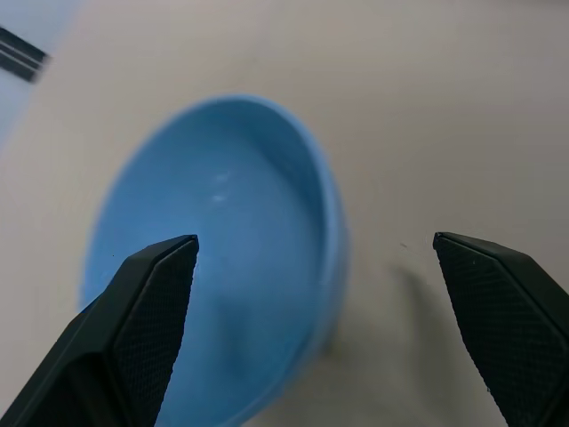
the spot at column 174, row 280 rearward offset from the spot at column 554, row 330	2.4 centimetres
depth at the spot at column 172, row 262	8.3 centimetres
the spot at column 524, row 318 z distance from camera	6.6 centimetres
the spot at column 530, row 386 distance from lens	6.5 centimetres
